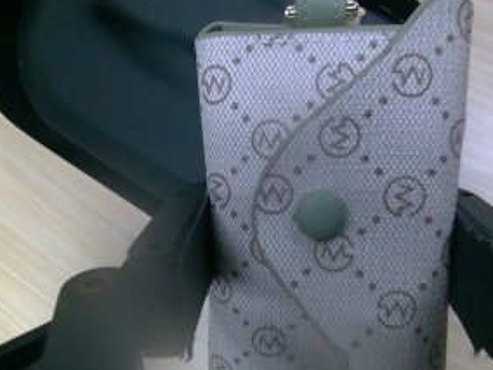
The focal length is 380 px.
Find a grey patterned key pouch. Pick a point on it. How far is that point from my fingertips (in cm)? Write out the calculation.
Where the fingertips would meet: pixel (315, 207), depth ~ 11.2 cm
Grey patterned key pouch: pixel (335, 205), depth ~ 7.7 cm
Forward = object depth - fingertip depth = 7.7 - 11.2 = -3.5 cm
Right of the fingertips ~ 0.1 cm
Down from the fingertips ~ -0.2 cm
Straight-line distance = sqrt(forward**2 + right**2 + down**2) = sqrt((-3.5)**2 + 0.1**2 + (-0.2)**2) = 3.5 cm
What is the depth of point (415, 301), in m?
0.08
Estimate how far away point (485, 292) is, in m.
0.07
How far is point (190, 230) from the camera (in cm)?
7.7
